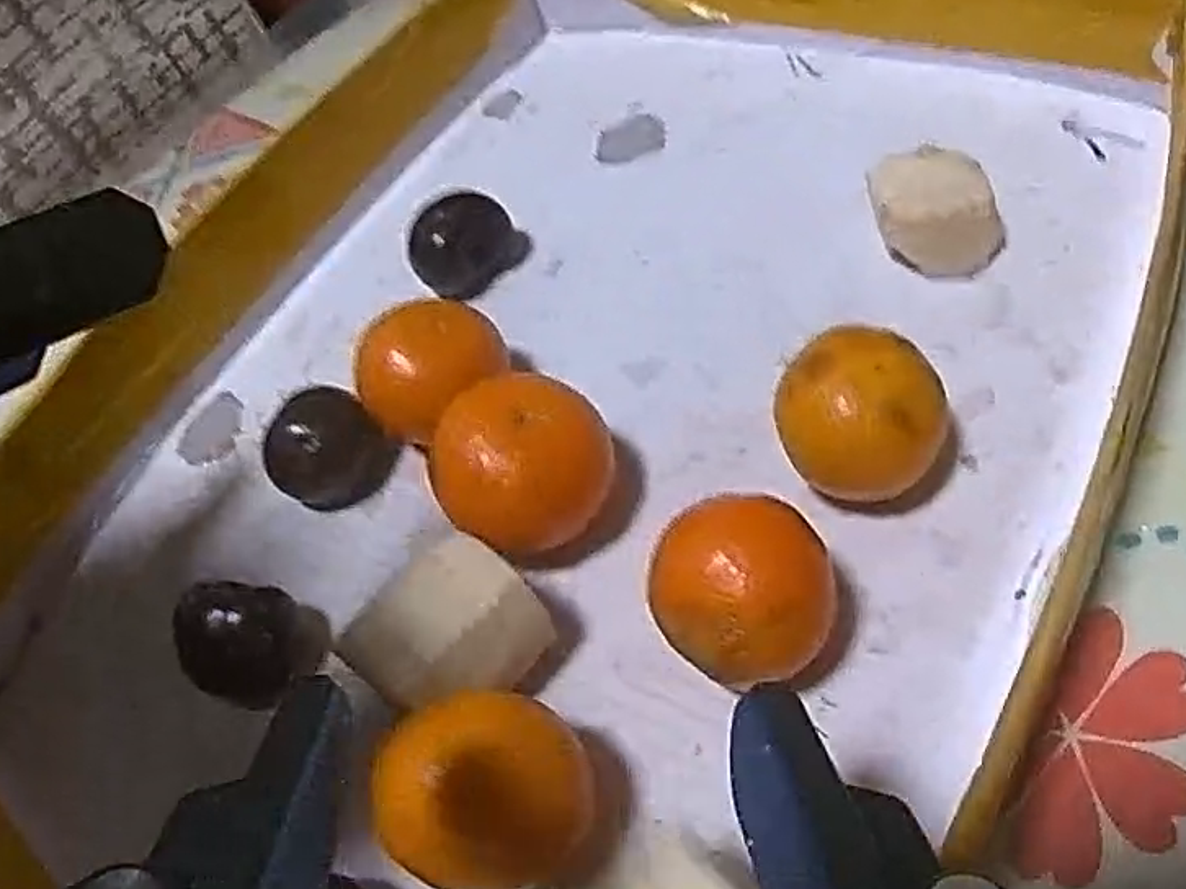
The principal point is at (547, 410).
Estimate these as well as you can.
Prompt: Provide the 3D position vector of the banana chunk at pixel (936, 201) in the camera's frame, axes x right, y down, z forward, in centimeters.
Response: 9.0, -5.3, 20.6

